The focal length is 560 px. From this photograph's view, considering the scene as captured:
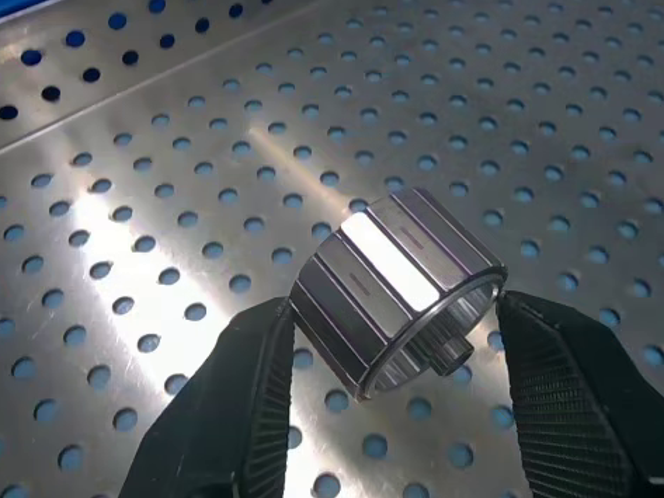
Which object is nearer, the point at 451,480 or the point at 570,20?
the point at 451,480

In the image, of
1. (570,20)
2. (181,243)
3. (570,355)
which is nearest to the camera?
(570,355)

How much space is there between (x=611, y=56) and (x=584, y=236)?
0.101m

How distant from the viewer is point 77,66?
0.662 ft

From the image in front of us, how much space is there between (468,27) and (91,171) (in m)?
0.171

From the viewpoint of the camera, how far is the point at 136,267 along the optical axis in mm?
178

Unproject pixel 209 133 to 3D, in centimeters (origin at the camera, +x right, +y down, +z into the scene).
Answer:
(-4.6, -4.4, 21.0)

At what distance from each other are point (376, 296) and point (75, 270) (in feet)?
0.398

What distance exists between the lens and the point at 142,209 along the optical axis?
0.624 feet

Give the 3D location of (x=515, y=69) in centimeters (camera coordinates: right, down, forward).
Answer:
(7.9, -7.7, 23.7)

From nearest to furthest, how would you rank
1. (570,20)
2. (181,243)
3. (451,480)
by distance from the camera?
(451,480), (181,243), (570,20)

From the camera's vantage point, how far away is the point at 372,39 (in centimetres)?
24.3

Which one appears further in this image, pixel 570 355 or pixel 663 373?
pixel 663 373

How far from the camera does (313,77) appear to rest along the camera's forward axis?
8.98 inches

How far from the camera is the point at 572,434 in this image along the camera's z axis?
0.072 metres

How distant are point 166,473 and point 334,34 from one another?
21.8cm

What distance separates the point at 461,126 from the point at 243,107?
85 millimetres

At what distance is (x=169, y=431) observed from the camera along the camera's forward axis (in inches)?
2.70

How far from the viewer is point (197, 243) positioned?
0.601 ft

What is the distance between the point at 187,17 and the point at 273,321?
16.9cm

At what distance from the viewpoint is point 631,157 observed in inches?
8.21

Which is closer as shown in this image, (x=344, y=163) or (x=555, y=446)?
(x=555, y=446)

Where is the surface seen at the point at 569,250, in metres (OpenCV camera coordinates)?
(0.080, 0.000, 0.185)
